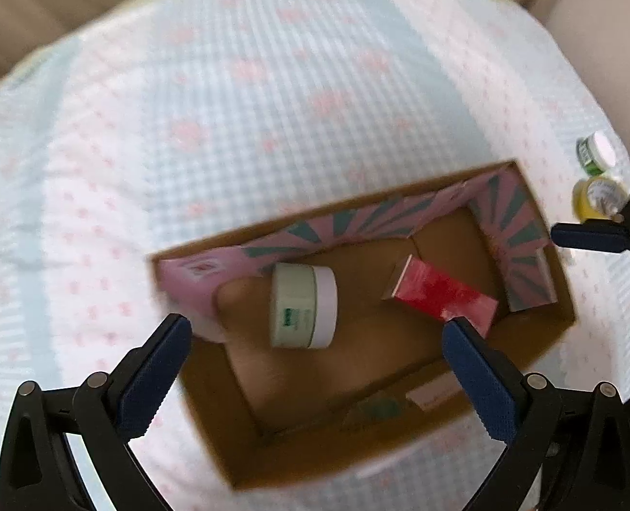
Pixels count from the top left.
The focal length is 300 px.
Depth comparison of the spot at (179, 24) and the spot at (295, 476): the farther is the spot at (179, 24).
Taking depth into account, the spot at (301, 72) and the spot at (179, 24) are 26 cm apart.
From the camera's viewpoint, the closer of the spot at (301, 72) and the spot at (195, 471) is the spot at (195, 471).
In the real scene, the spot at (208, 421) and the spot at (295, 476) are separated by 7 cm, point to point.
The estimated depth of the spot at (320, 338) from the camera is 23 cm.
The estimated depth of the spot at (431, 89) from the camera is 36 cm.
